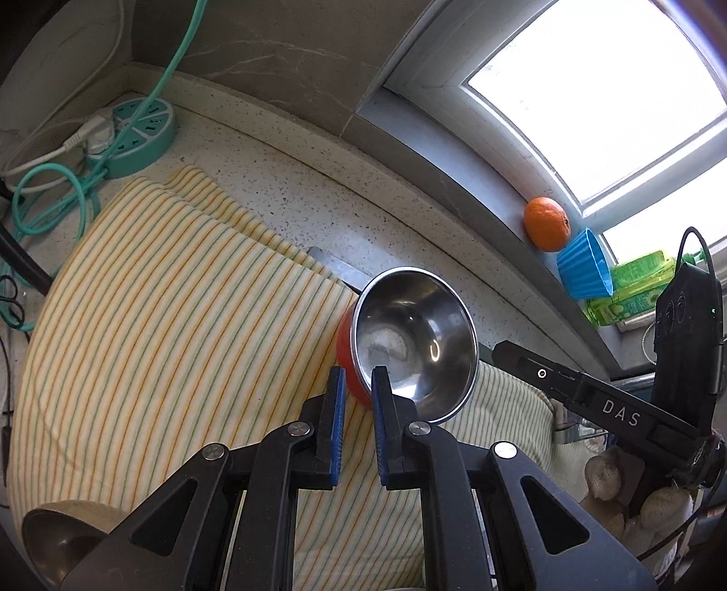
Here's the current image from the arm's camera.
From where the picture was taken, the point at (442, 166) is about 270 mm away.
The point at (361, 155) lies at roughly 271 mm from the camera.
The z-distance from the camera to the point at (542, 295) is 362 mm.
